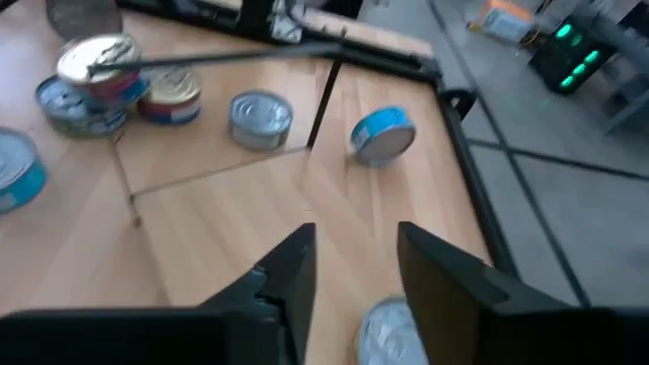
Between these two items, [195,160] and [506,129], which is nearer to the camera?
[195,160]

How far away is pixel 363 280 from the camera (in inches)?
12.47

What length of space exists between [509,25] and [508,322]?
4164 millimetres

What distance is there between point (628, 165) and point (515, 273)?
2.993 m

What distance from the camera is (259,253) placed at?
0.306 meters

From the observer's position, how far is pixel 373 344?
0.820 feet

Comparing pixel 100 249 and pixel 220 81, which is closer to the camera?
pixel 100 249

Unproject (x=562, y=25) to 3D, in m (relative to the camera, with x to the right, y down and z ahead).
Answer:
(2.176, -1.419, 2.983)

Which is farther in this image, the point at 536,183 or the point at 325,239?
the point at 536,183

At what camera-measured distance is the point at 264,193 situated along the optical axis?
35.1cm

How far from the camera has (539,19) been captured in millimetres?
3342

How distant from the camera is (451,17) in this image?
3.634 meters

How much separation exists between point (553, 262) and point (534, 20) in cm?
280.9

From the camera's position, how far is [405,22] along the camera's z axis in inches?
126.27

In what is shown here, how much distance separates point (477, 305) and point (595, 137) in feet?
11.253

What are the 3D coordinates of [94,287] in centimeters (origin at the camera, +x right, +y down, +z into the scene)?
(-20.4, 9.4, 29.1)

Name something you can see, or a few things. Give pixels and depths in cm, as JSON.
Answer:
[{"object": "shelf", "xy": [233, 223], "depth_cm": 31.9}, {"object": "silver-lidded tin", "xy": [384, 330], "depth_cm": 25.9}]

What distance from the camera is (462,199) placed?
483mm
